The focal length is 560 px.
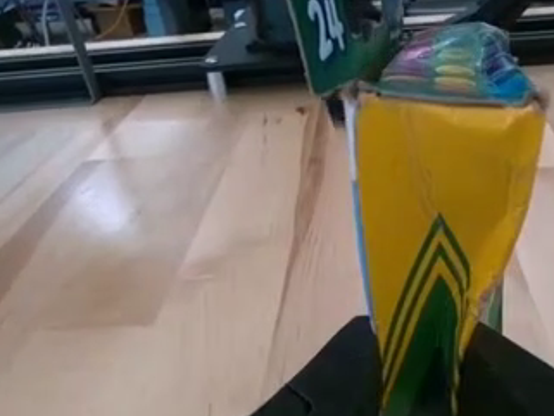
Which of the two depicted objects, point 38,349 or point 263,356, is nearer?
point 263,356

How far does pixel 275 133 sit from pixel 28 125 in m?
0.191

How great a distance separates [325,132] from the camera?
34.4 cm

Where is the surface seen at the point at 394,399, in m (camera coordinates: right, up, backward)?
(0.019, -0.031, -0.087)

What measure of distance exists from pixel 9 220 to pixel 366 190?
27.1 centimetres

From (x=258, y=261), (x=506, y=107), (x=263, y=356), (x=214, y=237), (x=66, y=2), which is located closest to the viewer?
(x=506, y=107)

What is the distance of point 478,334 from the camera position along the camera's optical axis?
90 mm

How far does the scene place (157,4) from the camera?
1978 millimetres

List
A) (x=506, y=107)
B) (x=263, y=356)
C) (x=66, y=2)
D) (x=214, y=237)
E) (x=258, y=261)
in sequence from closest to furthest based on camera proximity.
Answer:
(x=506, y=107), (x=263, y=356), (x=258, y=261), (x=214, y=237), (x=66, y=2)

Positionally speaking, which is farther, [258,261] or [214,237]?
[214,237]

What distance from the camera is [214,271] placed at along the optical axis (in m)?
0.236

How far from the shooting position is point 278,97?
0.411m

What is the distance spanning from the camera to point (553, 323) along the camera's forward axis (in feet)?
0.574

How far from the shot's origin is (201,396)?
0.584ft

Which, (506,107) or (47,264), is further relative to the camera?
(47,264)

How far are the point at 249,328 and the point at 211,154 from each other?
16.0 cm

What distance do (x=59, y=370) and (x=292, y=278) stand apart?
3.44 inches

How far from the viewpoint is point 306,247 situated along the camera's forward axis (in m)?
0.240

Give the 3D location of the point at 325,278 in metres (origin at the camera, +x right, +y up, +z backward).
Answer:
(0.019, -0.028, -0.219)

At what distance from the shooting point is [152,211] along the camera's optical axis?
11.44 inches

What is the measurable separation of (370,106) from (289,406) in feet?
0.134

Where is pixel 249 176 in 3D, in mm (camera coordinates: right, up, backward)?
(-13, 16, -307)

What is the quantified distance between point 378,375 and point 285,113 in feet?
1.013
